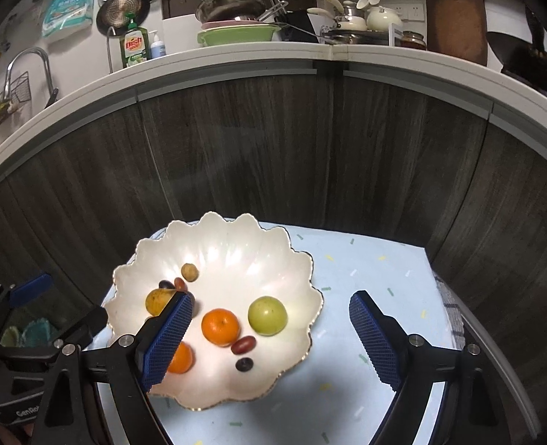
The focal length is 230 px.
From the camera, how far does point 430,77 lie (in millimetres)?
243

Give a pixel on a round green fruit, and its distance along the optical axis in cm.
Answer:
[267,315], 24.5 cm

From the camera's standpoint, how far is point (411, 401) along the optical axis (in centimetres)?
4.0

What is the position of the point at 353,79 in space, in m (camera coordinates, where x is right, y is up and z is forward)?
(0.178, 0.318, 0.406)

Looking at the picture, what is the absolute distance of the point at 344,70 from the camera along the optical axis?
0.418m

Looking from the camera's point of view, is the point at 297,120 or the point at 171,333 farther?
the point at 297,120

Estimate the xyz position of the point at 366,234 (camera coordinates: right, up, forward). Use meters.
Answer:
(0.244, -0.029, 0.558)

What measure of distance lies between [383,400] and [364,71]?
55.8 cm

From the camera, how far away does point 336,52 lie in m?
0.389

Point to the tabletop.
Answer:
(378,271)

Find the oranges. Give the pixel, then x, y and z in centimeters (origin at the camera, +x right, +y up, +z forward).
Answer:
[220, 326], at (-6.1, -12.0, 23.8)

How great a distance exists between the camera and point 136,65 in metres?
0.276

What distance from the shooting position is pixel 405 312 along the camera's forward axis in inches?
10.59

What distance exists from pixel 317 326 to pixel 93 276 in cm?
61.6

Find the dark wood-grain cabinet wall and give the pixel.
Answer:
(267,142)

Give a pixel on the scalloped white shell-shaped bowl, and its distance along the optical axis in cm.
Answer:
[304, 271], 28.0 cm

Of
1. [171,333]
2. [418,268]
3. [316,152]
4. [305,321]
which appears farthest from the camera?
[316,152]

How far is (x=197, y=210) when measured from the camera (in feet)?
1.751

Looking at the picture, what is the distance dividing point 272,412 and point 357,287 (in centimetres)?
21.4

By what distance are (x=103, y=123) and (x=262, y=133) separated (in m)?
0.349

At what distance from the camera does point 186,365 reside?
0.210m

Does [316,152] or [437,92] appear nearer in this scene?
[437,92]
